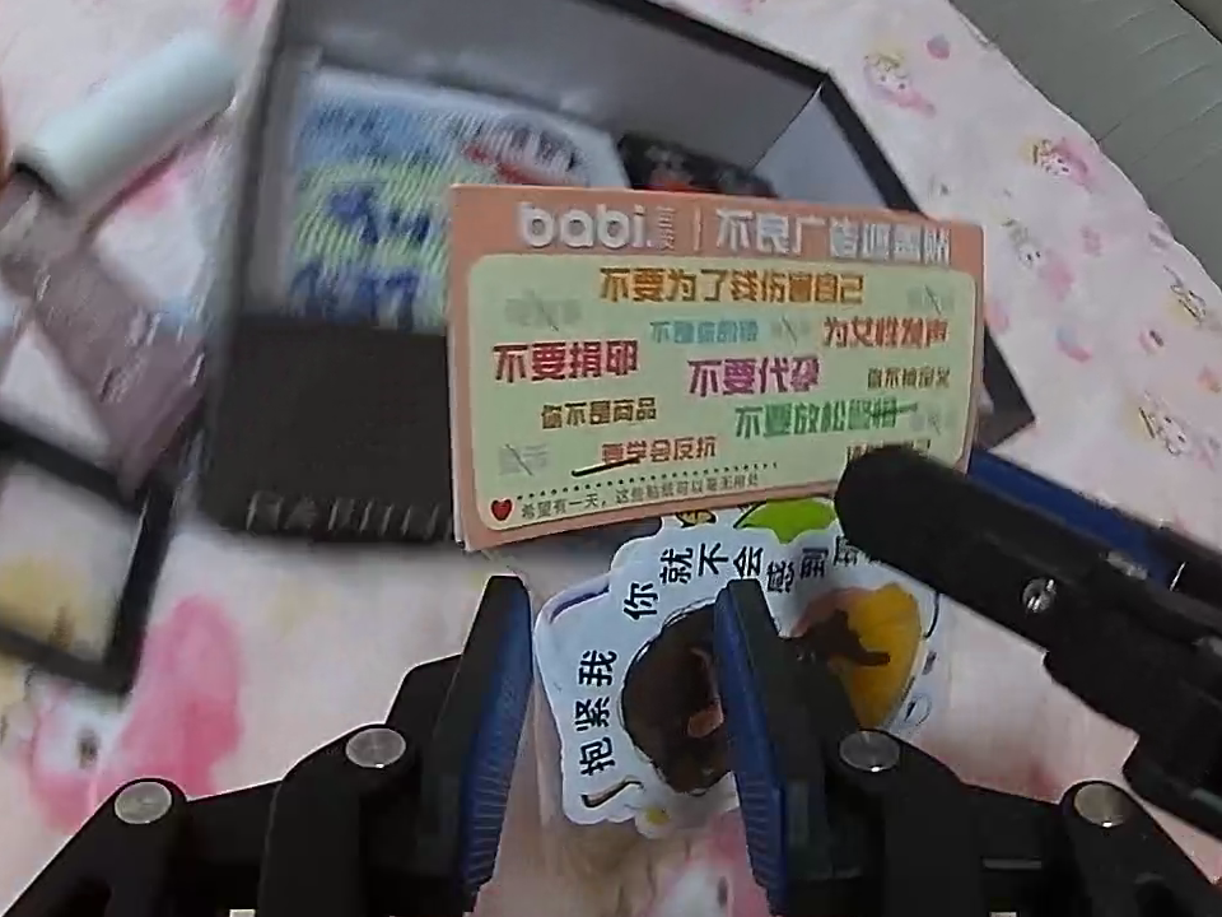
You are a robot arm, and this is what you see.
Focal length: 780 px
Sliding the camera sideways to get the white roll out of the shot quickest, which way should it move, right or left?
right
Would a camera move just long enough to touch the cartoon sticker card at [640, 350] be too short to touch the white roll?
yes
Which of the cartoon sticker card at [640, 350] or the white roll would a ball rolled straight from the camera at constant speed hit first, if aimed at each in turn?
the cartoon sticker card
After a left-right flip of the image, is the white roll to the left or right of the cartoon sticker card at [640, 350]?
right
